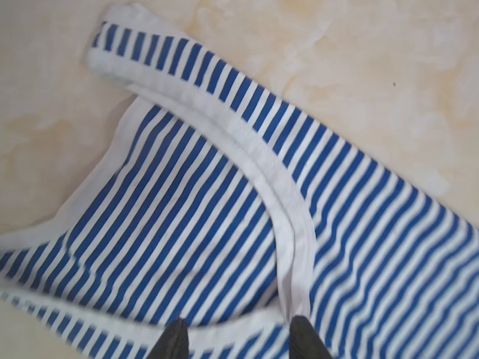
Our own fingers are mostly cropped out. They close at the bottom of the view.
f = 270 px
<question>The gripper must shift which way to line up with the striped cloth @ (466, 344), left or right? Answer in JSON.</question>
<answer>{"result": "right"}</answer>
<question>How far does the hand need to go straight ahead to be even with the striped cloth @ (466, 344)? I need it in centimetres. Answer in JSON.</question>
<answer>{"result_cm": 4.6}</answer>
